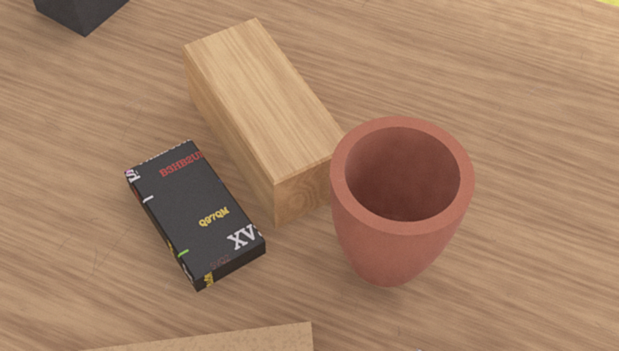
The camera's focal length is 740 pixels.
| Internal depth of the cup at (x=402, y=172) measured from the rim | 5 cm |
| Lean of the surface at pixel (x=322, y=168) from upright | 0 degrees |
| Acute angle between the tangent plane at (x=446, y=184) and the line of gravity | 5 degrees |
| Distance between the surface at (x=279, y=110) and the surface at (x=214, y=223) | 5 cm |
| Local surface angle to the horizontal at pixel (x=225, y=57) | 0 degrees |
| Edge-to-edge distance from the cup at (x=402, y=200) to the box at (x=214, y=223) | 3 cm |
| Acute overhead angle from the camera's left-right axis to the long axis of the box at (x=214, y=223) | 56 degrees |
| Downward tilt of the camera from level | 55 degrees |
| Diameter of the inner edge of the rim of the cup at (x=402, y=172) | 4 cm |
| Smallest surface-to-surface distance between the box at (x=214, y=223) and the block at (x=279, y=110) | 1 cm |
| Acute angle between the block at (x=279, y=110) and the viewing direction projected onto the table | 32 degrees |
